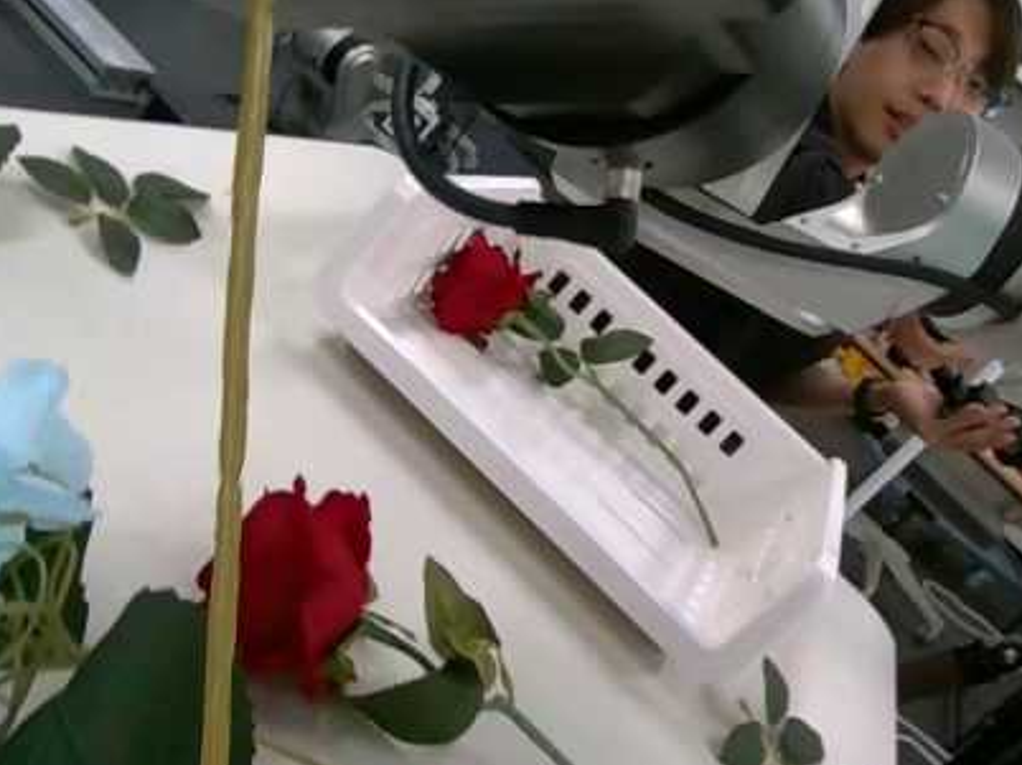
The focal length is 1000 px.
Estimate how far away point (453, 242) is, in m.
0.760
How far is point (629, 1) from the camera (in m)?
0.138
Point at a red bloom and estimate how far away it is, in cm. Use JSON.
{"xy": [479, 285], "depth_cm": 76.1}
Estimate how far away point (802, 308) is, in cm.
31.1
